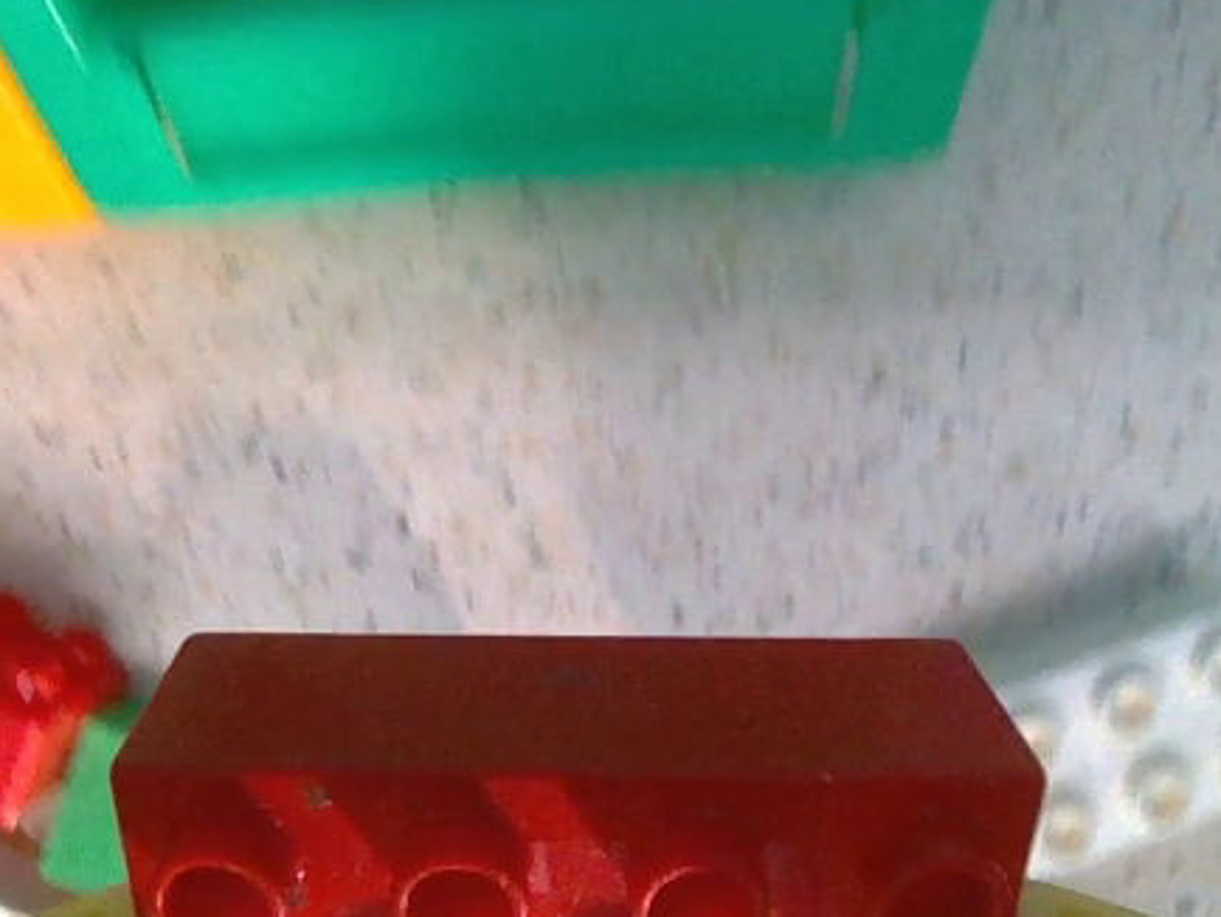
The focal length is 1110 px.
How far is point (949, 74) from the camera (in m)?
0.141
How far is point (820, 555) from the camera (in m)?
0.190
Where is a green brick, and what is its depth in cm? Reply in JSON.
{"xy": [85, 859], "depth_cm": 19.2}
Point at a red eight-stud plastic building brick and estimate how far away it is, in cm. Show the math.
Position in the image: (454, 873)
Edge pixels: (132, 876), (1019, 881)
Size in the image = √((1019 − 132)² + (881 − 876)²) = 887 px
Actual size ≈ 6.2 cm
Depth = focal length × actual size / size in the image = 1110 × 6.2 / 887 = 7.8 cm
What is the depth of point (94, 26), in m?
0.136
